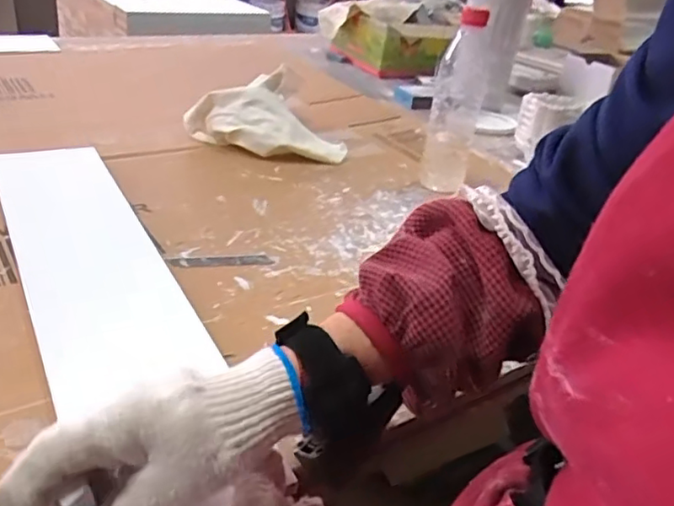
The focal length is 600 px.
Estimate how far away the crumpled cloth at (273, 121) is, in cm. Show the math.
Edge pixels: (184, 128), (345, 146)
Real span ≈ 23.1 cm
Span in the image = √((345 − 184)² + (146 − 128)²) = 162 px
Distance from the camera = focal length × real span ÷ span in the image = 600 × 23.1 ÷ 162 = 85.6 cm
